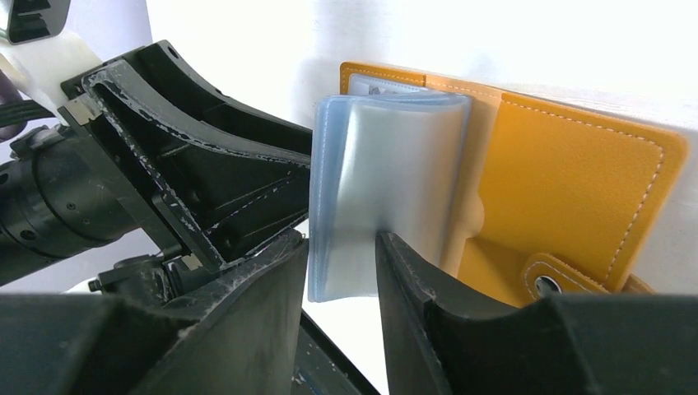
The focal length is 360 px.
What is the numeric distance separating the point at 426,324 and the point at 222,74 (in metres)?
0.360

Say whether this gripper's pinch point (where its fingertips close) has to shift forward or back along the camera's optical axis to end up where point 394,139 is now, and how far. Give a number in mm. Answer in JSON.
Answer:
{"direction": "back", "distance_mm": 19}

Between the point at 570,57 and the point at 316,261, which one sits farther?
the point at 316,261

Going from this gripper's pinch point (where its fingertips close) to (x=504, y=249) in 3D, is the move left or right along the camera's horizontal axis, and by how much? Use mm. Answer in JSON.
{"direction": "right", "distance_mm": 69}

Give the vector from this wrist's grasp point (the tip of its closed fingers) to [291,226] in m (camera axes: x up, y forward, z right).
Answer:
(0.002, 0.035, -0.026)

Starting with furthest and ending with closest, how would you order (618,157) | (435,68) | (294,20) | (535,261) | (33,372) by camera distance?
(294,20) → (435,68) → (535,261) → (618,157) → (33,372)

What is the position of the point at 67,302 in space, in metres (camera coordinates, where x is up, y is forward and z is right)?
(-0.010, 0.034, -0.027)

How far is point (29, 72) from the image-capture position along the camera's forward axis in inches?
5.66

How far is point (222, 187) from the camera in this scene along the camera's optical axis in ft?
0.557

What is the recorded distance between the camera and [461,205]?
161 millimetres

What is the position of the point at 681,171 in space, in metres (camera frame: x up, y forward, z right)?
(0.007, 0.103, 0.098)

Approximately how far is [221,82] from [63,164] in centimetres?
22.6

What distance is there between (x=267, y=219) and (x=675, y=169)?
0.514ft

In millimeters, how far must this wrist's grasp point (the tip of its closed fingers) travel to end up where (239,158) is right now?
62

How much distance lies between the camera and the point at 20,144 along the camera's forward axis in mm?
182

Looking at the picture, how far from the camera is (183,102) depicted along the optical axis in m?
0.187

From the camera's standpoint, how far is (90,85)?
0.133m

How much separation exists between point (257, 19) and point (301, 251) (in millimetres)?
225

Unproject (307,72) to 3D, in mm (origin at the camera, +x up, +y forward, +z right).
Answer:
(84, 242, -26)

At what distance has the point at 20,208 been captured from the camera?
0.554ft

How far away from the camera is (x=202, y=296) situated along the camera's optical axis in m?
0.080

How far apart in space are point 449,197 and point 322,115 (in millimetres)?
67

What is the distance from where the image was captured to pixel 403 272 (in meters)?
0.097

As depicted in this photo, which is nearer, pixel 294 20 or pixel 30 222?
pixel 30 222

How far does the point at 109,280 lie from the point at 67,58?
33.5 centimetres

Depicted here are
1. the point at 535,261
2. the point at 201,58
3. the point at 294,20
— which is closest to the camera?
the point at 535,261
